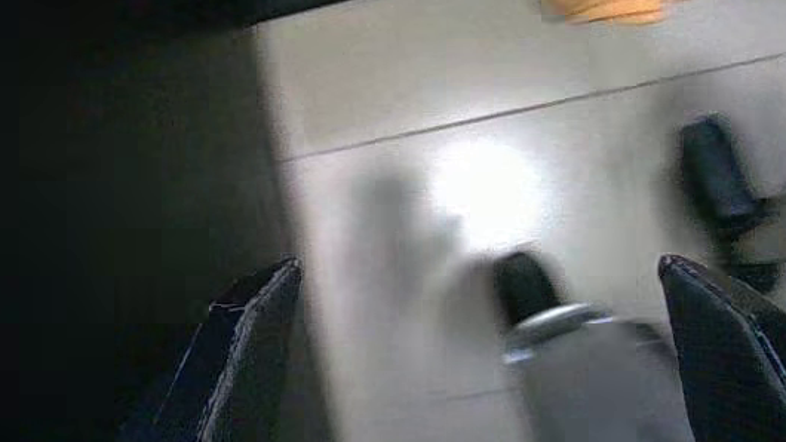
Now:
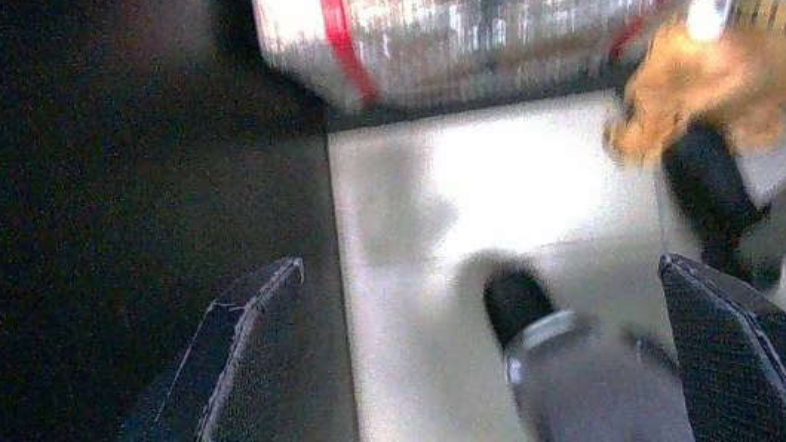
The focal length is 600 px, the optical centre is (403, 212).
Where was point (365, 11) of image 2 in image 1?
out of view
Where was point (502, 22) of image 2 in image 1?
out of view
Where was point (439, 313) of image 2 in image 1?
[384, 191]
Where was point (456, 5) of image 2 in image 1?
out of view
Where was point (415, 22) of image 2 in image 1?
out of view
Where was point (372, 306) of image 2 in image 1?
[317, 189]
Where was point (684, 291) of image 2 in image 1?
on the gripper
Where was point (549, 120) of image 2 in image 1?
out of view
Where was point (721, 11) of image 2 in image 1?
out of view
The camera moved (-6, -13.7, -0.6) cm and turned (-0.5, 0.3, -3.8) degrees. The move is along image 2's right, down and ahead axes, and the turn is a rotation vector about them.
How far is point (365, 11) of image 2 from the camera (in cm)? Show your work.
Same point in image 1: out of view, so can't triangulate
Depth by eye: about 36.8 cm
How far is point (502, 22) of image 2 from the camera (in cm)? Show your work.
Same point in image 1: out of view, so can't triangulate
Depth by eye: about 38.0 cm
